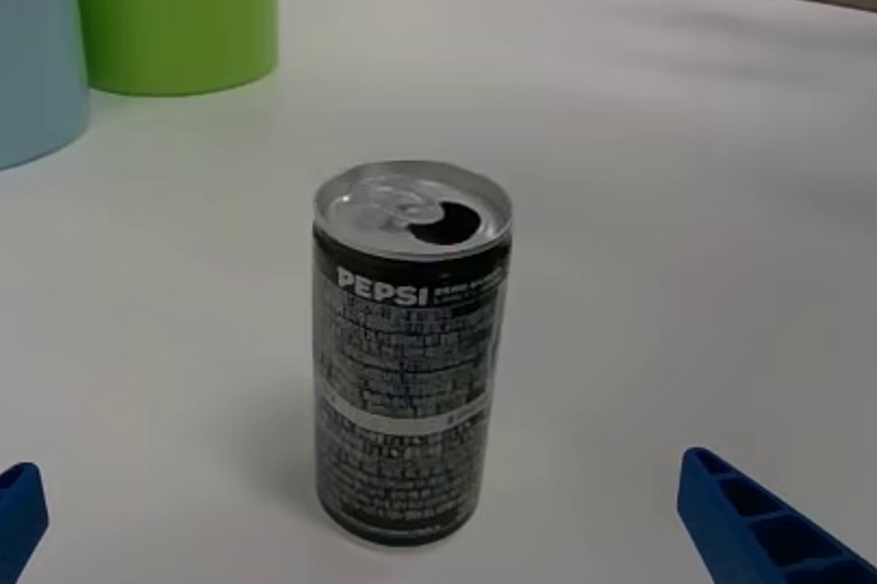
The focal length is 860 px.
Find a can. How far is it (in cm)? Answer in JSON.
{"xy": [407, 287], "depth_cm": 20.6}
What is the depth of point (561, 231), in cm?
42.0
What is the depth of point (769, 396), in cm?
31.2
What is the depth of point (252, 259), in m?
0.395
